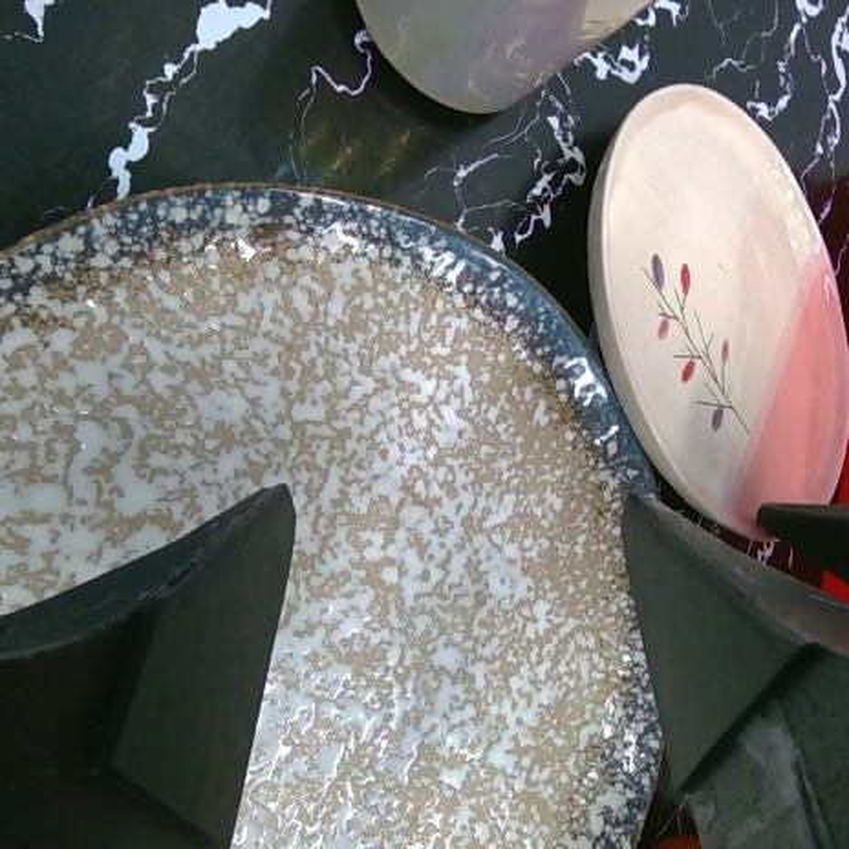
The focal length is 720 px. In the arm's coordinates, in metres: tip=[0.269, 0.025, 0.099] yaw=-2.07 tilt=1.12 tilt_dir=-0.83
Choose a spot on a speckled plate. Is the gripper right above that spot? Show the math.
Speckled plate: pixel (172, 354)
Spot straight below the gripper: (312, 513)
Error right in the image ~ -0.044 m
Error up in the image ~ 0.043 m
Image right, in the arm's axes = (cos(yaw), sin(yaw)) = (cos(-2.07), sin(-2.07)) = (-0.479, -0.878)
Image up, in the arm's axes = (-sin(yaw), cos(yaw)) = (0.878, -0.479)
Move = error right * image right + error up * image up = -0.044 * (-0.479, -0.878) + 0.043 * (0.878, -0.479) = (0.059, 0.018) m
Target = tip + move = (0.269, 0.025) + (0.059, 0.018) = (0.328, 0.043) m
Distance to move = sqrt(0.059**2 + 0.018**2) = 0.062 m
Lined up (within 0.02 m)? 0.062 >= 0.02, so no
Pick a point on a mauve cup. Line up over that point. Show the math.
Mauve cup: pixel (474, 39)
Spot straight below the gripper: (312, 513)
Error right in the image ~ 0.034 m
Error up in the image ~ 0.152 m
Image right, in the arm's axes = (cos(yaw), sin(yaw)) = (cos(-2.07), sin(-2.07)) = (-0.479, -0.878)
Image up, in the arm's axes = (-sin(yaw), cos(yaw)) = (0.878, -0.479)
Move = error right * image right + error up * image up = 0.034 * (-0.479, -0.878) + 0.152 * (0.878, -0.479) = (0.117, -0.103) m
Target = tip + move = (0.269, 0.025) + (0.117, -0.103) = (0.386, -0.078) m
Distance to move = sqrt(0.117**2 + (-0.103)**2) = 0.156 m
Lined up to begin with (within 0.02 m)? 0.156 >= 0.02, so no
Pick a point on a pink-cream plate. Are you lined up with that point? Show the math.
Pink-cream plate: pixel (718, 310)
Spot straight below the gripper: (312, 513)
Error right in the image ~ 0.179 m
Error up in the image ~ 0.093 m
Image right, in the arm's axes = (cos(yaw), sin(yaw)) = (cos(-2.07), sin(-2.07)) = (-0.479, -0.878)
Image up, in the arm's axes = (-sin(yaw), cos(yaw)) = (0.878, -0.479)
Move = error right * image right + error up * image up = 0.179 * (-0.479, -0.878) + 0.093 * (0.878, -0.479) = (-0.004, -0.202) m
Target = tip + move = (0.269, 0.025) + (-0.004, -0.202) = (0.265, -0.177) m
Distance to move = sqrt((-0.004)**2 + (-0.202)**2) = 0.202 m
Lined up (within 0.02 m)? 0.202 >= 0.02, so no
